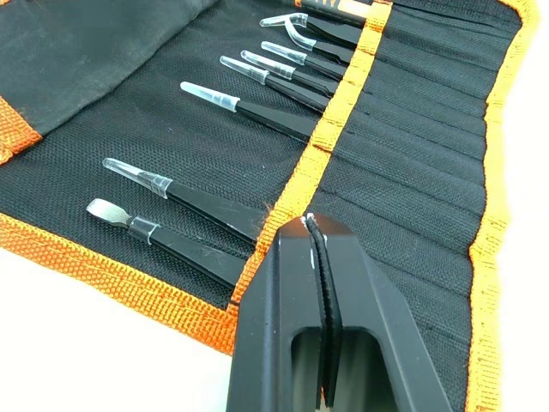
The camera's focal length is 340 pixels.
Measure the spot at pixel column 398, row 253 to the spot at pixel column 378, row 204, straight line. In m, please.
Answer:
0.02m
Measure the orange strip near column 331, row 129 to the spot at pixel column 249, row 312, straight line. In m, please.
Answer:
0.08m
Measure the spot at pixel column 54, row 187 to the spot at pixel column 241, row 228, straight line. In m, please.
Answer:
0.06m
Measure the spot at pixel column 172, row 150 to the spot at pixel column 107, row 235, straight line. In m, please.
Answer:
0.04m
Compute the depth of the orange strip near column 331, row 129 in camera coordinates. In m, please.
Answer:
0.13m
